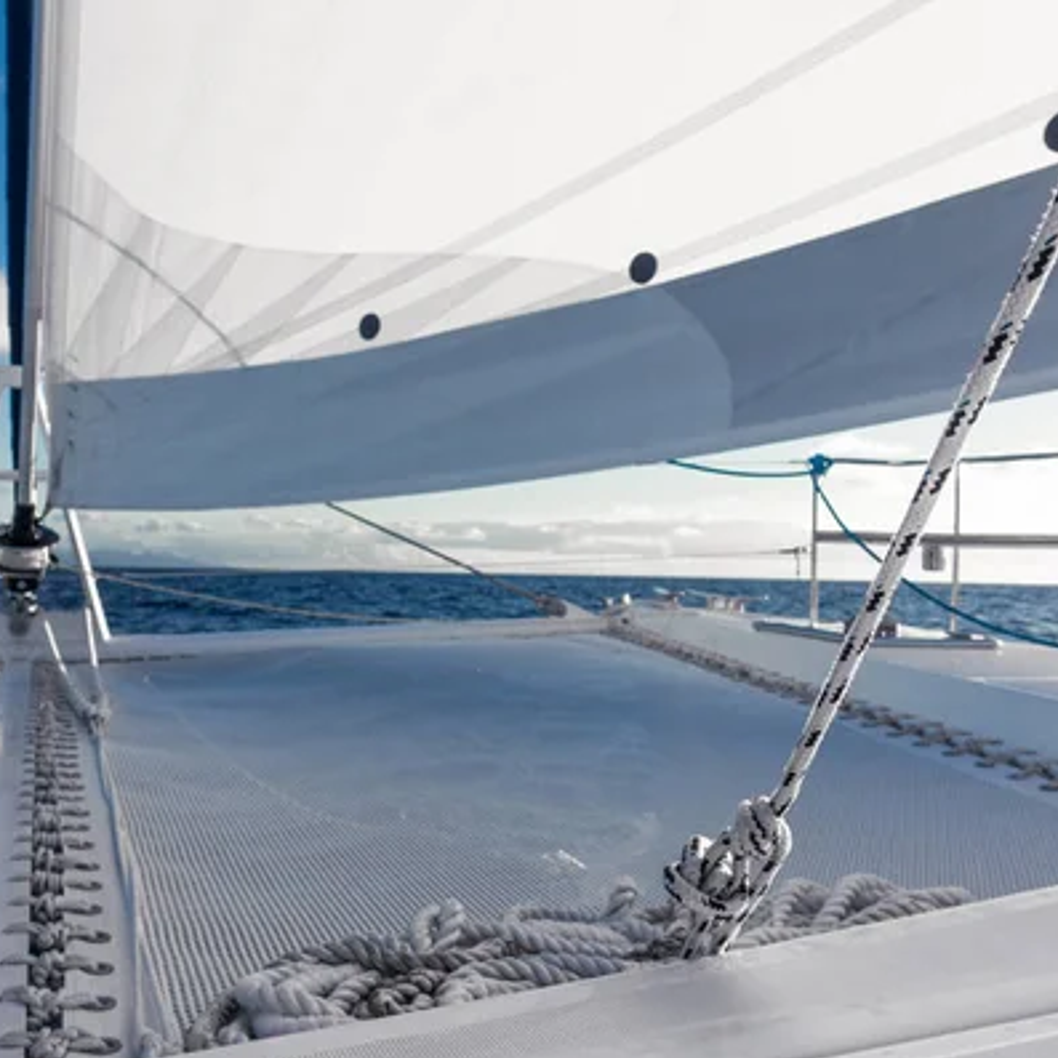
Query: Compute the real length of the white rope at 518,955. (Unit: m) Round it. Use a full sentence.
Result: Lengthwise, the white rope at 518,955 comes in at around 0.9 m.
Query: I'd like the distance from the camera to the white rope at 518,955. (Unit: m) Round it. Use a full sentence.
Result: Seen from the camera, the white rope at 518,955 lies at a depth of 1.5 m.
